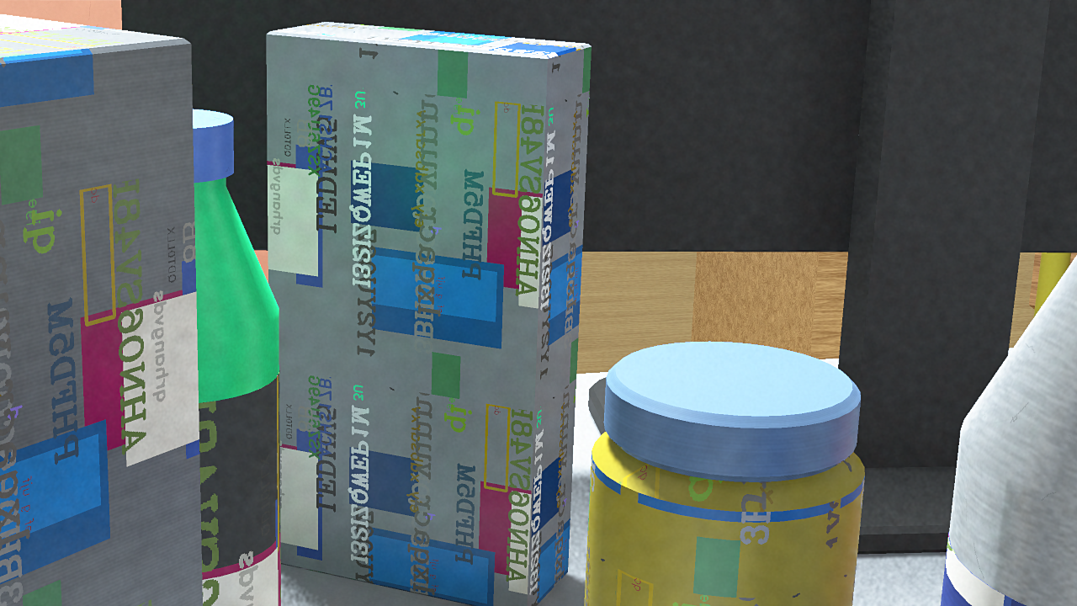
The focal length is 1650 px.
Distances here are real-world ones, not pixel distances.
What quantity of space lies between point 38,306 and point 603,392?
446 millimetres

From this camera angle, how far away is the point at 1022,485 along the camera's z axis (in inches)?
10.05

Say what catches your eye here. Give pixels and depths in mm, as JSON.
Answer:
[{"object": "box", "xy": [427, 304], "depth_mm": 485}]

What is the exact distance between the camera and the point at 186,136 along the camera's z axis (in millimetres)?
261

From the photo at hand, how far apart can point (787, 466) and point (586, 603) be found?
0.064 meters

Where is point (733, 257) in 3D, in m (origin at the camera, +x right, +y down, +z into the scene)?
(0.346, -0.082, 2.929)

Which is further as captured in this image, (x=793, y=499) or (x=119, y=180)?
(x=793, y=499)

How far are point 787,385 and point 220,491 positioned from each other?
14.0cm

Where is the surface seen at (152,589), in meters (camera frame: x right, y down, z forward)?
(-0.064, 0.048, 0.273)

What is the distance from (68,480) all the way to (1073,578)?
155mm

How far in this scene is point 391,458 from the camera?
503 millimetres

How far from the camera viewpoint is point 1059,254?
1.595 metres

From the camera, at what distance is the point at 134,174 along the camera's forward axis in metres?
0.253

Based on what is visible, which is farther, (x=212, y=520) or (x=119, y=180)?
(x=212, y=520)

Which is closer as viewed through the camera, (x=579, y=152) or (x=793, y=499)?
(x=793, y=499)

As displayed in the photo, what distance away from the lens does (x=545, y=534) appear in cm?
50.4

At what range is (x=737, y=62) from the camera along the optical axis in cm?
58.2

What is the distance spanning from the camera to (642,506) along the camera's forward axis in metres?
0.358
